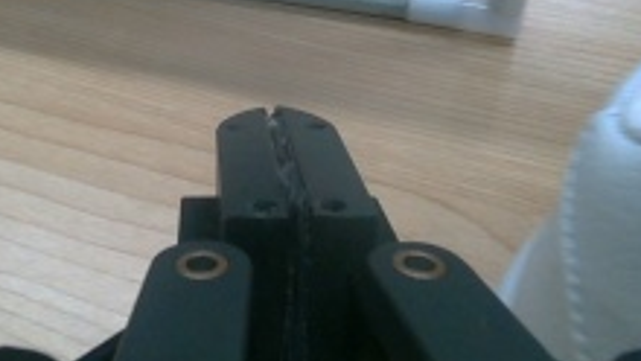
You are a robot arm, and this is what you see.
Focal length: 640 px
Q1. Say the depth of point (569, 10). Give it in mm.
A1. 223

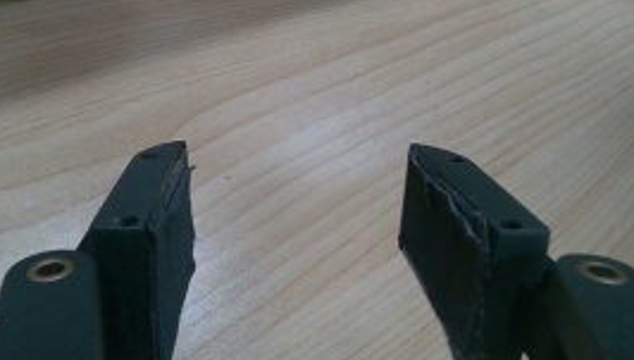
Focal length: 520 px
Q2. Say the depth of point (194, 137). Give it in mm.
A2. 166

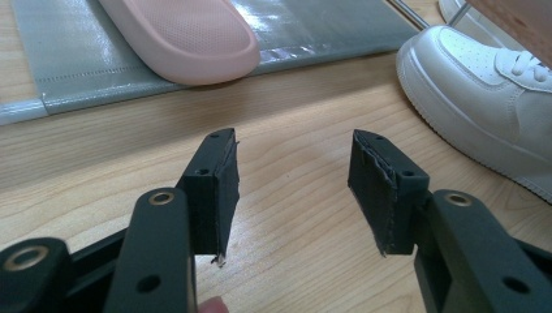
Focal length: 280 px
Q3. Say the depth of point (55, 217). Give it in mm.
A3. 143

